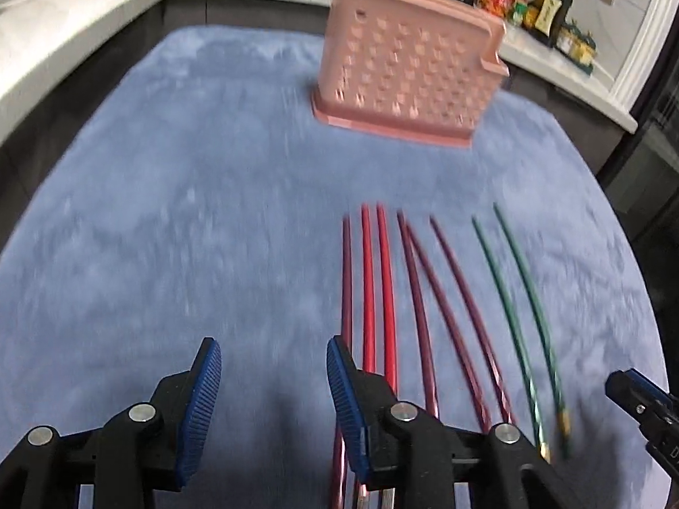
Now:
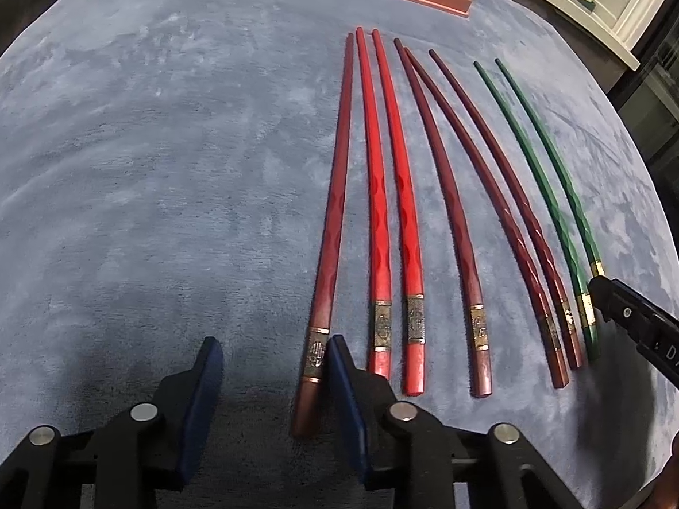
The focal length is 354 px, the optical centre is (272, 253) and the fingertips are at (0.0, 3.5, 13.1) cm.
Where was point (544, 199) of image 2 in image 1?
[519, 363]
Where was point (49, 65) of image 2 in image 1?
[78, 243]
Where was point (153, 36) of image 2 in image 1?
[175, 223]
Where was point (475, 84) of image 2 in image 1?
[470, 250]
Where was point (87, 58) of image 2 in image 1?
[115, 244]
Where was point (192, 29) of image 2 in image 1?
[210, 214]
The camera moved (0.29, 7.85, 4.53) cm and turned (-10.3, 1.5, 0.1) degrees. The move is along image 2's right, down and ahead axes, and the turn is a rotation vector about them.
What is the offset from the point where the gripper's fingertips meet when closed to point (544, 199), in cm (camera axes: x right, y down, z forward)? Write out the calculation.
Match in image 1: (519, 363)
Lens distortion: too large to triangulate
Depth by eye ≈ 17.4 cm
Right of the camera ≈ 17.4 cm
Down from the camera ≈ -3.4 cm
Offset = (right, down, depth) - fingertips = (17.4, -3.4, 17.4) - (0.0, 3.5, 13.1) = (17.4, -6.9, 4.3) cm
Is that point where the fingertips would close? no
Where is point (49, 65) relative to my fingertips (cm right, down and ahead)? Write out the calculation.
Match in image 1: (78, 243)
Lens distortion: too large to triangulate
Depth by eye ≈ 17.5 cm
Right of the camera ≈ -14.8 cm
Down from the camera ≈ -12.5 cm
Offset = (right, down, depth) - fingertips = (-14.8, -12.5, 17.5) - (0.0, 3.5, 13.1) = (-14.8, -16.0, 4.4) cm
Is that point where the fingertips would close? no
